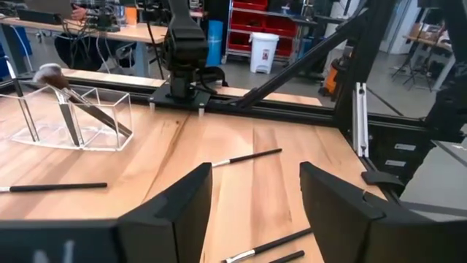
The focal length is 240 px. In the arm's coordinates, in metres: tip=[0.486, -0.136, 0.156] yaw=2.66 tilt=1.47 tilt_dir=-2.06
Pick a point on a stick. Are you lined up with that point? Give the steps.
Stick: pixel (238, 159)
Going straight down, the gripper lands: below the image
Error right in the image ≈ 0.013 m
Error up in the image ≈ 0.238 m
Image right, in the arm's axes = (cos(yaw), sin(yaw)) = (cos(2.66), sin(2.66)) = (-0.886, 0.463)
Image up, in the arm's axes = (-sin(yaw), cos(yaw)) = (-0.463, -0.886)
Move = error right × image right + error up × image up = 0.013 × (-0.886, 0.463) + 0.238 × (-0.463, -0.886) = (-0.122, -0.205) m
Target = tip + move = (0.486, -0.136) + (-0.122, -0.205) = (0.364, -0.341) m
Distance to move = √((-0.122)² + (-0.205)²) = 0.239 m
Lined up (within 0.02 m)? 0.239 ≥ 0.02, so no
